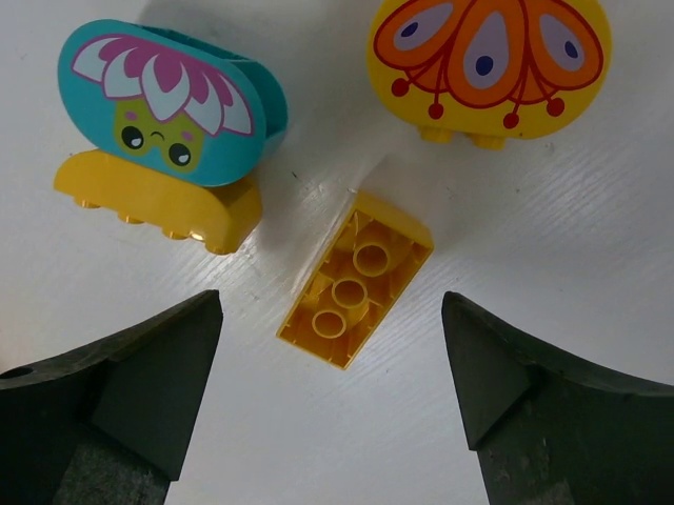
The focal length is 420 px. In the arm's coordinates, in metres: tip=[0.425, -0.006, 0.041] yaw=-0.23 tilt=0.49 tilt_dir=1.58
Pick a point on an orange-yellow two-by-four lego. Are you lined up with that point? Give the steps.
Orange-yellow two-by-four lego: at (380, 247)
Where the gripper would land: (332, 296)
Error right in the image ≈ 0.018 m
Error up in the image ≈ 0.021 m
Image right, in the arm's axes = (cos(yaw), sin(yaw)) = (cos(-0.23), sin(-0.23)) = (0.974, -0.228)
Image up, in the arm's axes = (-sin(yaw), cos(yaw)) = (0.228, 0.974)
Move = error right · image right + error up · image up = 0.018 · (0.974, -0.228) + 0.021 · (0.228, 0.974) = (0.022, 0.016) m
New position = tip + move = (0.425, -0.006) + (0.022, 0.016) = (0.447, 0.010) m
Length of the move = √(0.022² + 0.016²) = 0.027 m
Lined up (within 0.02 m)? 0.027 ≥ 0.02, so no
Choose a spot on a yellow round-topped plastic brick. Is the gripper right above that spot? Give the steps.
Yellow round-topped plastic brick: at (492, 71)
Where the gripper would land: (332, 296)
Error right in the image ≈ 0.046 m
Error up in the image ≈ 0.077 m
Image right, in the arm's axes = (cos(yaw), sin(yaw)) = (cos(-0.23), sin(-0.23)) = (0.974, -0.228)
Image up, in the arm's axes = (-sin(yaw), cos(yaw)) = (0.228, 0.974)
Move = error right · image right + error up · image up = 0.046 · (0.974, -0.228) + 0.077 · (0.228, 0.974) = (0.062, 0.065) m
New position = tip + move = (0.425, -0.006) + (0.062, 0.065) = (0.487, 0.059) m
Length of the move = √(0.062² + 0.065²) = 0.090 m
Lined up (within 0.02 m)? 0.090 ≥ 0.02, so no
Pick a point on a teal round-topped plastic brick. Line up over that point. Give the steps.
Teal round-topped plastic brick: at (164, 100)
Where the gripper would land: (332, 296)
Error right in the image ≈ -0.046 m
Error up in the image ≈ 0.069 m
Image right, in the arm's axes = (cos(yaw), sin(yaw)) = (cos(-0.23), sin(-0.23)) = (0.974, -0.228)
Image up, in the arm's axes = (-sin(yaw), cos(yaw)) = (0.228, 0.974)
Move = error right · image right + error up · image up = -0.046 · (0.974, -0.228) + 0.069 · (0.228, 0.974) = (-0.029, 0.078) m
New position = tip + move = (0.425, -0.006) + (-0.029, 0.078) = (0.396, 0.072) m
Length of the move = √((-0.029)² + 0.078²) = 0.083 m
Lined up before moving (within 0.02 m)? 0.083 ≥ 0.02, so no
